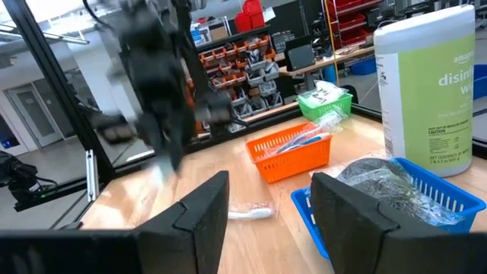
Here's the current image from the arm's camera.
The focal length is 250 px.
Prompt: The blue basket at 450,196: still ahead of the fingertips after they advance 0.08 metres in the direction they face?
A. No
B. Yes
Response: B

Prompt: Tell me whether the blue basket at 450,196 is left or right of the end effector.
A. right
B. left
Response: A

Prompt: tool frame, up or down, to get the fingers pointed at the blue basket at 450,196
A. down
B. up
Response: A

